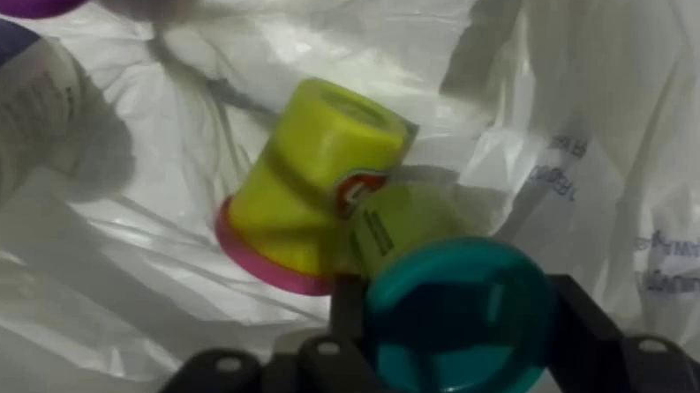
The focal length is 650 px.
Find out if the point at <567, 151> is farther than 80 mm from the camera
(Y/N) Y
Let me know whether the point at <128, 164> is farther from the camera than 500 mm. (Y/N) N
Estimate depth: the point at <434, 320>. 154 mm from the camera.
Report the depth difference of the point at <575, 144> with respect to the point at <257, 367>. The gap is 82 mm.
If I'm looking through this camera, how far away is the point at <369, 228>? Estimated at 174 mm.
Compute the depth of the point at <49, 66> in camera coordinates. 202 mm or so.
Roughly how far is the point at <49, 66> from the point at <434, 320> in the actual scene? It's about 142 mm.
